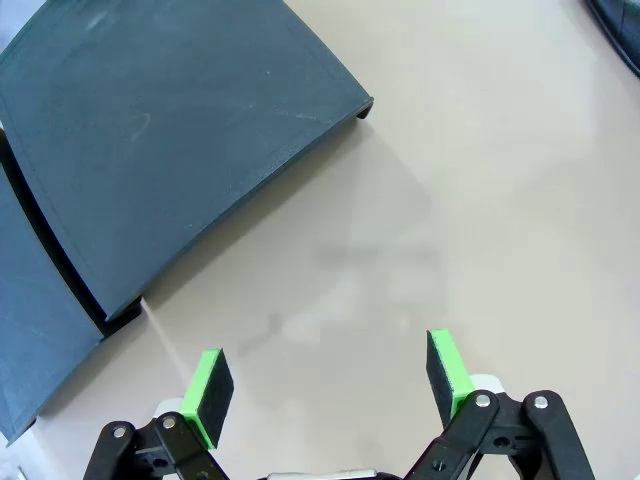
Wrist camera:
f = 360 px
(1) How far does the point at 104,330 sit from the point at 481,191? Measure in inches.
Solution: ~10.9 in
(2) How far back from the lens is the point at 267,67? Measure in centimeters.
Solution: ~19.2 cm
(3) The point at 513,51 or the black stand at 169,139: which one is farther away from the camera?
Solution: the point at 513,51
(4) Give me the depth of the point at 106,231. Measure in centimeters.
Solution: ~20.1 cm
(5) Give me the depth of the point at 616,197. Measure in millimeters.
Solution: ~217 mm
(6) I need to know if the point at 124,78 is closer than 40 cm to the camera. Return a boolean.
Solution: true
